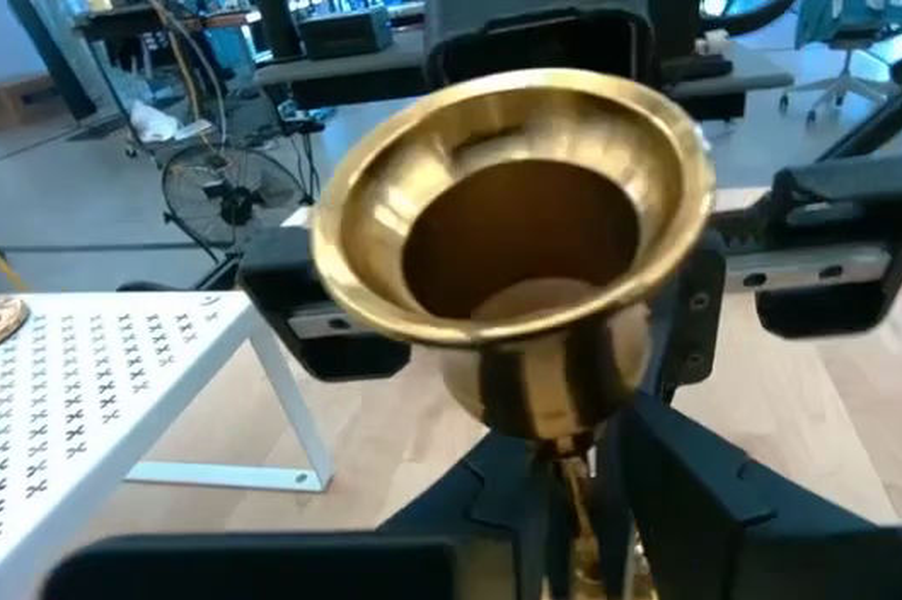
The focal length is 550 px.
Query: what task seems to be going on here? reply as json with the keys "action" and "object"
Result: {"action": "gripping or holding", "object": "shiny gold metal goblet-like item"}
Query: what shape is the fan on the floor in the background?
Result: the fan is round.
Query: From fingertips to the cup at column 510, row 239, what's the distance in centimetres?
Result: About 3.9 centimeters straight-line.
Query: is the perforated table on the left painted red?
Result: no, it's white
